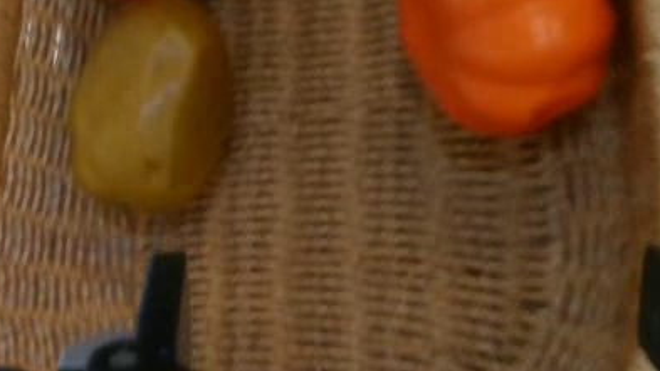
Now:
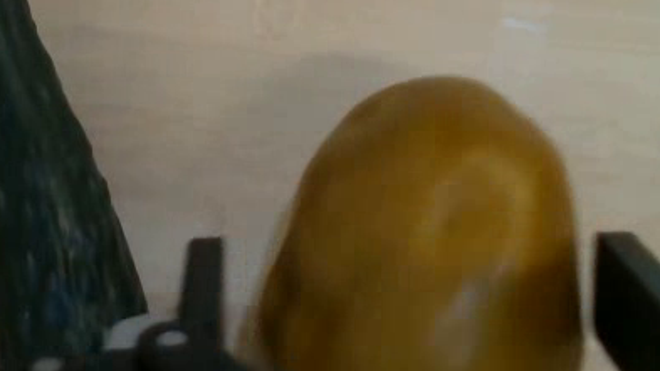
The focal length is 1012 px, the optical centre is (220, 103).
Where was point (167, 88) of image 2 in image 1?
out of view
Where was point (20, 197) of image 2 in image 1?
out of view
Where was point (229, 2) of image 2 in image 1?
out of view
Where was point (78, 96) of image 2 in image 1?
out of view
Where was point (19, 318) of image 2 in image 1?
out of view
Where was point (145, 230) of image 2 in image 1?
out of view
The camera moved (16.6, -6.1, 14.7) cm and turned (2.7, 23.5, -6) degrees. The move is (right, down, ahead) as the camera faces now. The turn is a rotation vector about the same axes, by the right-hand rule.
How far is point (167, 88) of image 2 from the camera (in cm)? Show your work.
In image 1: out of view, so can't triangulate
Estimated depth ≈ 26.7 cm
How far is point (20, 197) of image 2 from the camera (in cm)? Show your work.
In image 1: out of view, so can't triangulate
Estimated depth ≈ 22.2 cm
